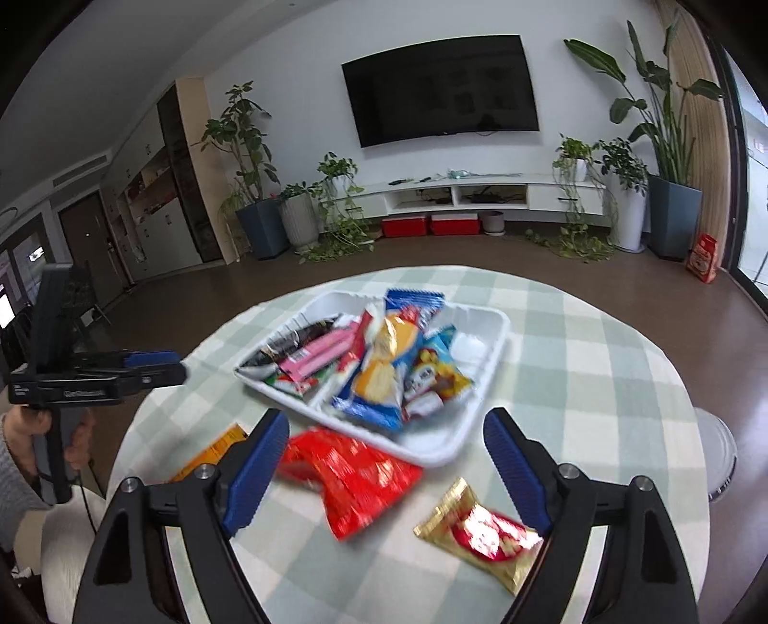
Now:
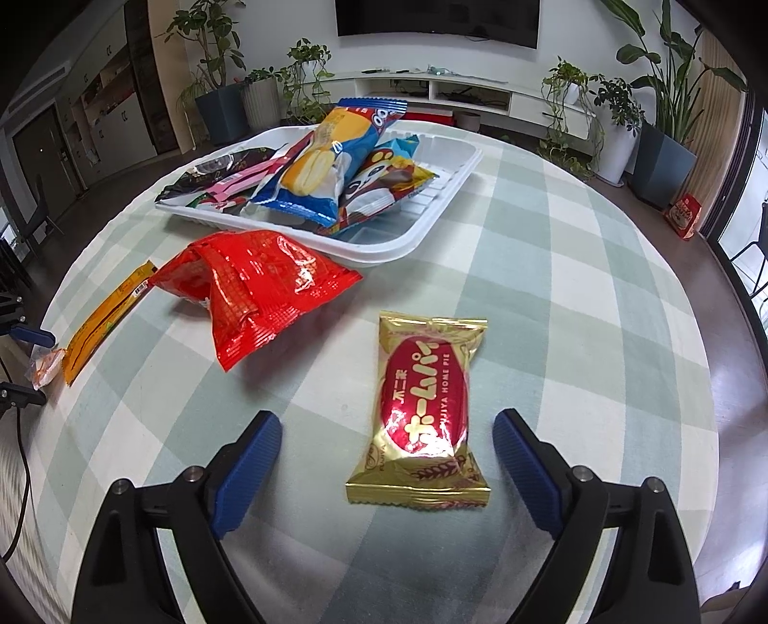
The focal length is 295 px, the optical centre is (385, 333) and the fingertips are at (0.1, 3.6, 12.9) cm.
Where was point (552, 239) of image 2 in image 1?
[570, 397]
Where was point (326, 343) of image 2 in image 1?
[400, 511]
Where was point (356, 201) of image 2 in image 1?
[413, 404]
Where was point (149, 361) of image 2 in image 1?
[260, 516]
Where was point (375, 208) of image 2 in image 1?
[429, 410]
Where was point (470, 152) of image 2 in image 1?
[500, 323]
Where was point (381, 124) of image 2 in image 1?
[425, 325]
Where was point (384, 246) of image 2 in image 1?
[438, 453]
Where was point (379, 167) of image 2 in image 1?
[428, 370]
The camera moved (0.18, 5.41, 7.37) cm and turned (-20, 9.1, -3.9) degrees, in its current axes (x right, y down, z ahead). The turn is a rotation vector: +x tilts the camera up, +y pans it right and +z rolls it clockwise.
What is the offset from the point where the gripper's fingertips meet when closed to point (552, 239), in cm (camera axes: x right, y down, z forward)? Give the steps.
Same point in image 1: (570, 397)
Lens distortion: too large to triangulate
Depth by eye: about 19.2 cm
Right of the camera: about 12.9 cm
Down from the camera: about -7.2 cm
Offset = (right, down, depth) - fingertips = (12.9, -7.2, 19.2) - (0.1, 3.6, 12.9) = (12.8, -10.8, 6.3) cm
Between the fingers? no
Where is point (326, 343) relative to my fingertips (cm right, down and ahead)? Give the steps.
Same point in image 1: (400, 511)
Lens distortion: too large to triangulate
Depth by eye: about 14.4 cm
Right of the camera = (x - centre x) * depth / focal length = (326 - 385) * 14.4 / 295 = -2.9 cm
Down from the camera = (y - centre y) * depth / focal length = (343 - 333) * 14.4 / 295 = 0.5 cm
Offset = (right, down, depth) - fingertips = (-2.9, 0.5, 14.4) - (0.1, 3.6, 12.9) = (-3.0, -3.1, 1.5) cm
Between the fingers? no
